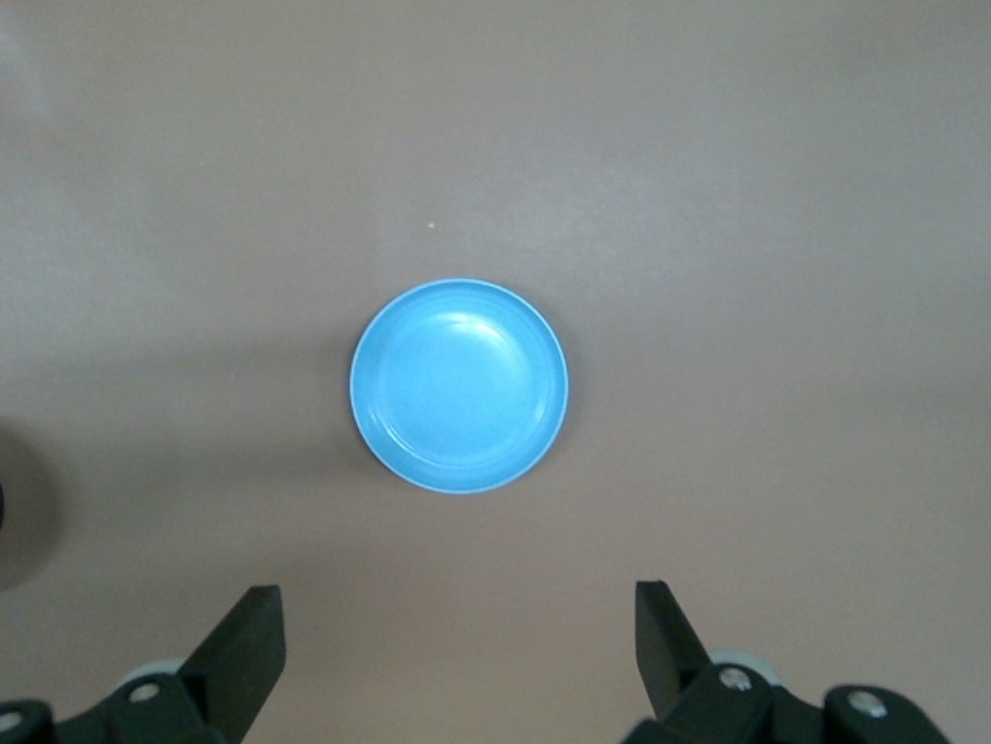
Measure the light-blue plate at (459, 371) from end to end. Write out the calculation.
True span ~ 20.0 cm
Opposite edges: (350, 386), (567, 386)
Span in the image = 567 - 350 = 217 px
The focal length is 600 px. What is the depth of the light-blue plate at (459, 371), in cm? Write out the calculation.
Distance = focal length * true span / span in the image = 600 * 20.0 / 217 = 55.3 cm
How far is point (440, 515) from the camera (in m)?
0.591
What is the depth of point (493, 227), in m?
0.550
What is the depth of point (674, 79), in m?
0.538
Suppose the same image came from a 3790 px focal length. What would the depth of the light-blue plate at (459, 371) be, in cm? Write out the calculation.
Distance = focal length * true span / span in the image = 3790 * 20.0 / 217 = 349.3 cm
